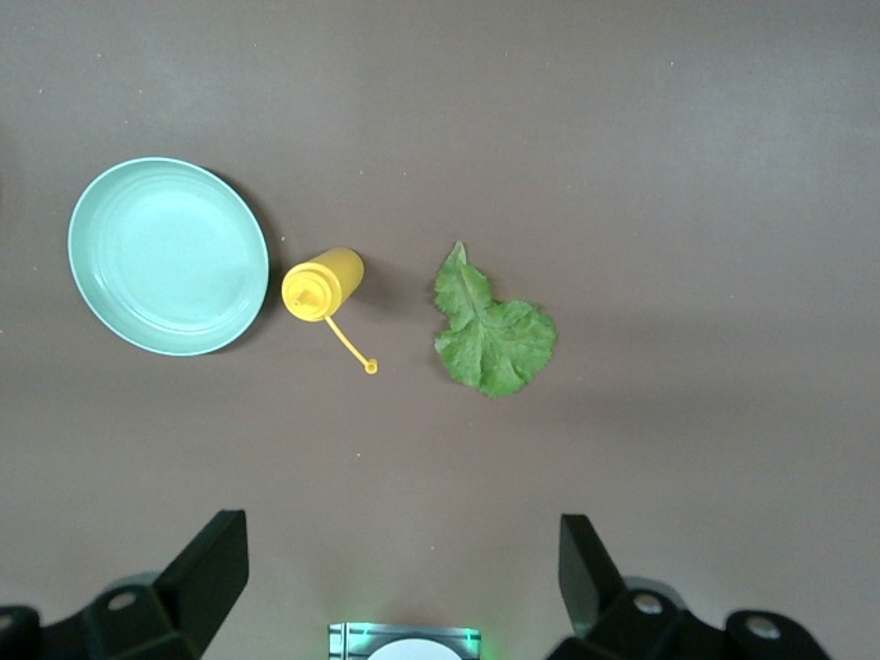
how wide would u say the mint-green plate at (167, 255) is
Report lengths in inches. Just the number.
7.9
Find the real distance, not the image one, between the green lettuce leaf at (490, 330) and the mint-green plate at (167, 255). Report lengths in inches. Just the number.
13.5
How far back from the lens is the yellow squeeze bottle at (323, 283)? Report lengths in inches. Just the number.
16.1
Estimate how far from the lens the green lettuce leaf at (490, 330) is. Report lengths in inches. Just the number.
22.1
